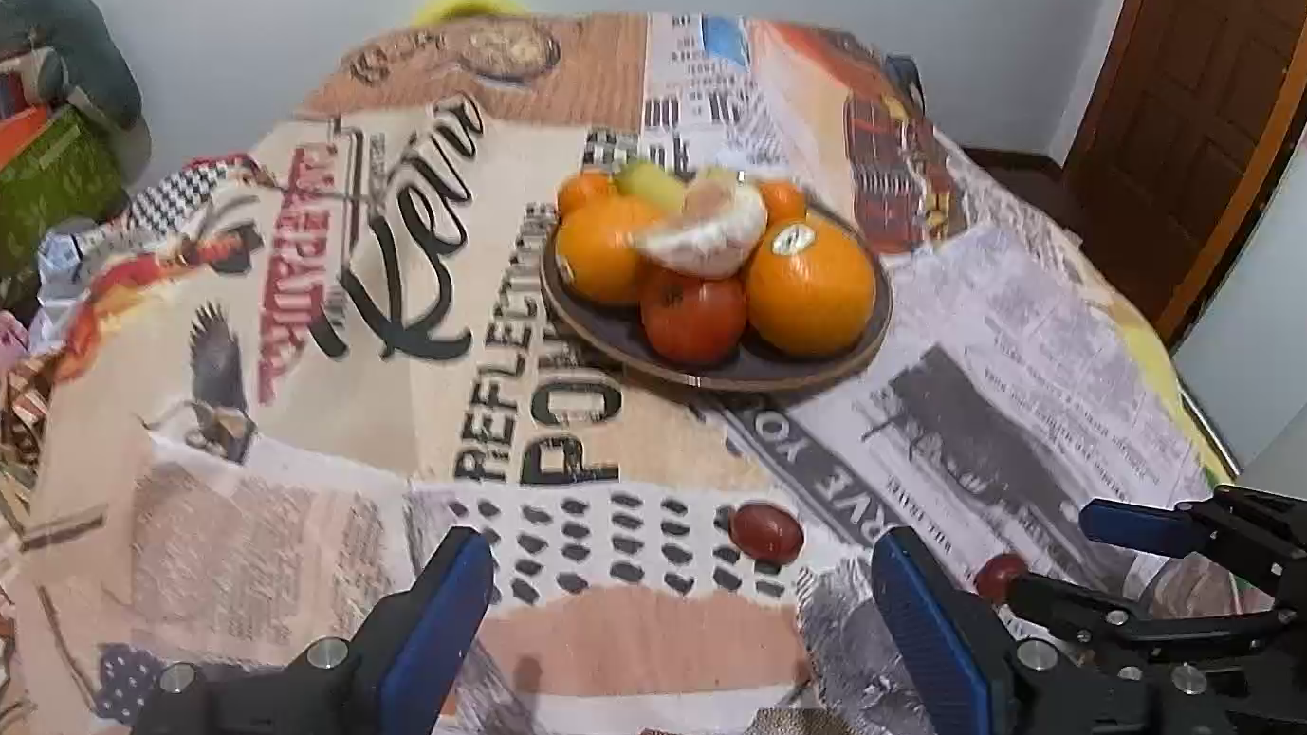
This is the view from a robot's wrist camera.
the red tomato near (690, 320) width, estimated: 4.6 centimeters.
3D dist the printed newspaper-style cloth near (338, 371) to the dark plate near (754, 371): 19.5 centimeters.
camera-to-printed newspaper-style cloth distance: 23.5 centimeters.
